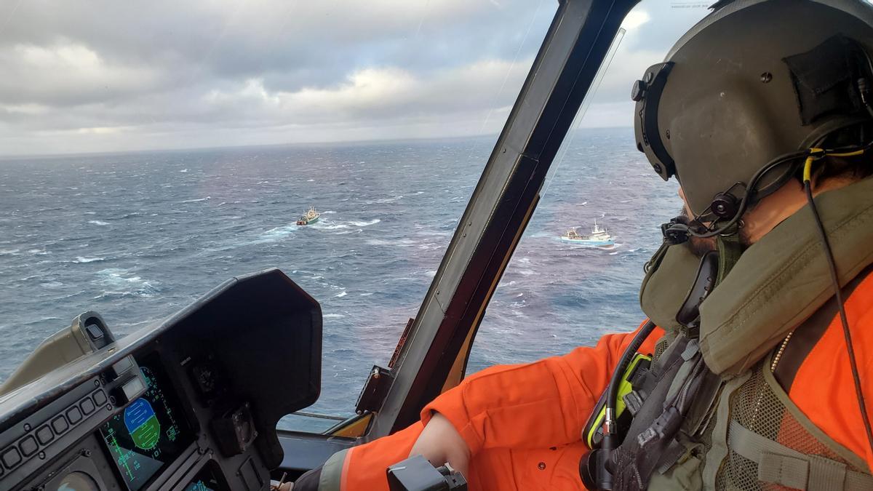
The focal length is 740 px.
**Question:** Range to the cockpit display screen at pixel 148,428, in centimetres? Reply in plain English.
**Answer:** About 96.0 cm from the camera.

